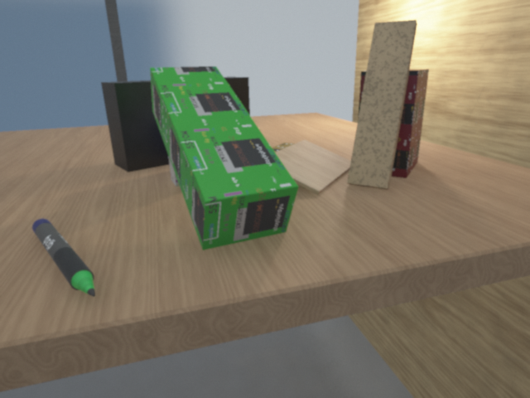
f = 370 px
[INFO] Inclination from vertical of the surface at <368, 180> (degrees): 23
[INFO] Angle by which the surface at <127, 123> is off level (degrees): 90
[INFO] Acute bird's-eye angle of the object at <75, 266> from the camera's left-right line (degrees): 49
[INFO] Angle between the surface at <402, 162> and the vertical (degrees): 0
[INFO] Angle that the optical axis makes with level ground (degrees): 20
